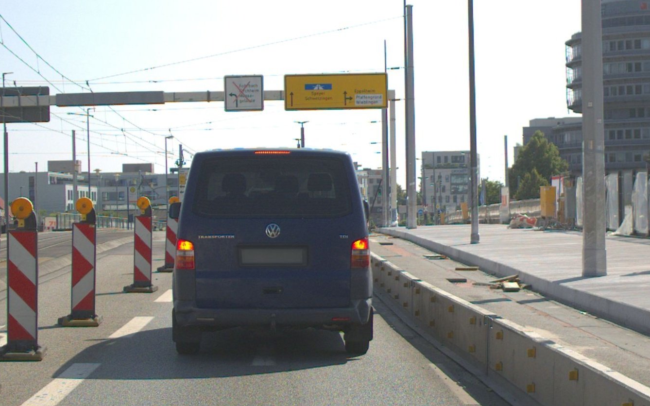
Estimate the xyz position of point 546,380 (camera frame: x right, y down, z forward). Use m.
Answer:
(1.50, 1.19, 11.28)

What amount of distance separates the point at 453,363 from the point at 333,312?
131cm

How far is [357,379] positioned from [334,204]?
1786 millimetres

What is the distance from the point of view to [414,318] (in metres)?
20.7

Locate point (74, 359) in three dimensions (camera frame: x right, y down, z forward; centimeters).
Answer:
(-234, 145, 1549)

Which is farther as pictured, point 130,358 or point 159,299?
point 159,299

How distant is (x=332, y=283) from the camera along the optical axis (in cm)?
1486

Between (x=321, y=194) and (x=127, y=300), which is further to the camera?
(x=127, y=300)

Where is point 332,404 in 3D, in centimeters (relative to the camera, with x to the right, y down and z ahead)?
(5, 147, 1217)

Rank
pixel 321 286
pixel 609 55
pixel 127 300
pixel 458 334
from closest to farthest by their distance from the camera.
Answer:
pixel 321 286
pixel 458 334
pixel 127 300
pixel 609 55

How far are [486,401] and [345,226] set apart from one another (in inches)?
119

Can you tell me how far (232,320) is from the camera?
48.3 ft

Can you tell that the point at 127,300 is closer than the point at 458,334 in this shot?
No

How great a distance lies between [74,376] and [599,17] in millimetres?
15155

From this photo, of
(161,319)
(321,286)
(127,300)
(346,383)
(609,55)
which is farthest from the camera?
(609,55)

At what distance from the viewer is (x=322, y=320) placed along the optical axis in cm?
1476

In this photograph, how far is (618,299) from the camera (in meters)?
22.2

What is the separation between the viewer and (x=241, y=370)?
14.7 metres

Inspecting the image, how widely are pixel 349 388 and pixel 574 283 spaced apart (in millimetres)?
13113

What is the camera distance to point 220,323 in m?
14.8

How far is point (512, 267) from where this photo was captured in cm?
3309

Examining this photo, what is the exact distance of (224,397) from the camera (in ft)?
41.4

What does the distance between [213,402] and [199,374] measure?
1.94 metres
